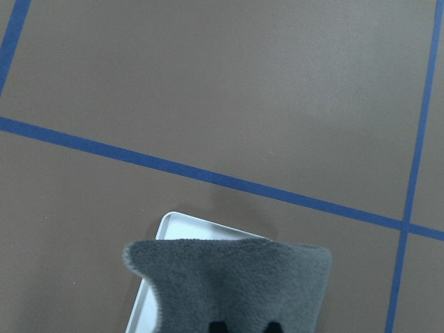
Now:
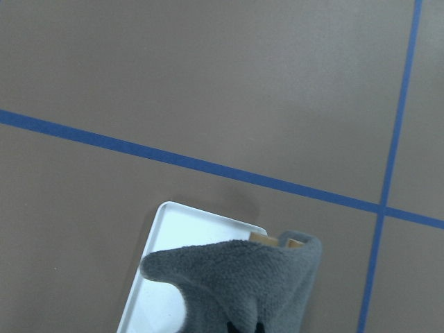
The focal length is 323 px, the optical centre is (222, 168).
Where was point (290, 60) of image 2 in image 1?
[309, 73]
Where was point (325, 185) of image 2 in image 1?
[346, 200]
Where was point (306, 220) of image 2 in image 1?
[326, 237]
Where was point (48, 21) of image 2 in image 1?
[71, 37]
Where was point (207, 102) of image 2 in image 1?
[226, 115]
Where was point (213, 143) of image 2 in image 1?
[231, 156]
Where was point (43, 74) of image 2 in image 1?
[65, 88]
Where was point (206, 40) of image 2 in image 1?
[225, 54]
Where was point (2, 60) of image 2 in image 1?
[26, 75]
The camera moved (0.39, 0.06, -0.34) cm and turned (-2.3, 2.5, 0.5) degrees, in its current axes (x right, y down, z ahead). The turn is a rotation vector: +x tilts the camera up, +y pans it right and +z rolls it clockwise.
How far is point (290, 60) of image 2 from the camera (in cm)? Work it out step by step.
Match in image 1: (309, 73)
Lens distortion: small
Without the rotation = (309, 73) rotated by (2.3, -2.5, -0.5) degrees = (294, 59)
Shift in x = 294 − 290 = 4 px, too small to triangulate
Depth by eye ≈ 34.1 cm
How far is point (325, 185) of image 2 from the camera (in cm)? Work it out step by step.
Match in image 1: (346, 200)
Lens distortion: small
Without the rotation = (346, 200) rotated by (2.3, -2.5, -0.5) degrees = (330, 186)
Shift in x = 330 − 325 = 5 px, too small to triangulate
Depth by eye ≈ 35.6 cm
